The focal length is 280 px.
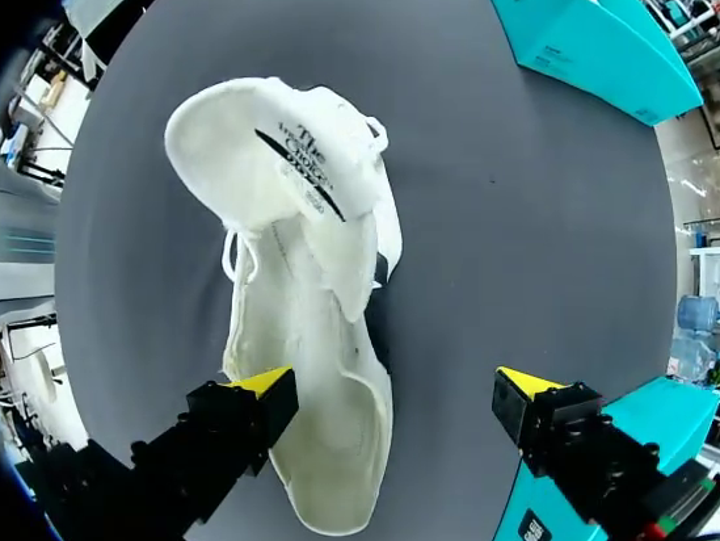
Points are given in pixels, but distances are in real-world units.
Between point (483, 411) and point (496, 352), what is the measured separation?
0.060 m

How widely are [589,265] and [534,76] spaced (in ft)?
0.756

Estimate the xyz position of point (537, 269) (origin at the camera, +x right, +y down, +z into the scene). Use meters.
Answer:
(0.160, -0.001, 0.213)

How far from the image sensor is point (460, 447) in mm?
213

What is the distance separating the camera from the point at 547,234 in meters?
0.213

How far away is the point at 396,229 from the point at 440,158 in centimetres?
7.5

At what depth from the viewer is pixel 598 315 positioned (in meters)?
0.213

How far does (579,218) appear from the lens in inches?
8.40

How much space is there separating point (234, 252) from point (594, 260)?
0.351 meters

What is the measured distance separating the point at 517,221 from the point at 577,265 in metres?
0.087

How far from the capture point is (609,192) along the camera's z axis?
213 mm

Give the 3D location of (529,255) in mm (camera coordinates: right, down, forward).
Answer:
(151, -14, 213)

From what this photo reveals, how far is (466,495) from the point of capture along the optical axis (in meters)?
0.212

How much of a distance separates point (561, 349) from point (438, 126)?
0.248 meters

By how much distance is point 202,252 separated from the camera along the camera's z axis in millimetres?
215

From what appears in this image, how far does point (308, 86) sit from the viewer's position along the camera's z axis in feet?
0.708

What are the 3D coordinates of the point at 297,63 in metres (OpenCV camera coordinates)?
(-0.072, -0.207, 0.216)

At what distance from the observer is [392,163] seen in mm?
214
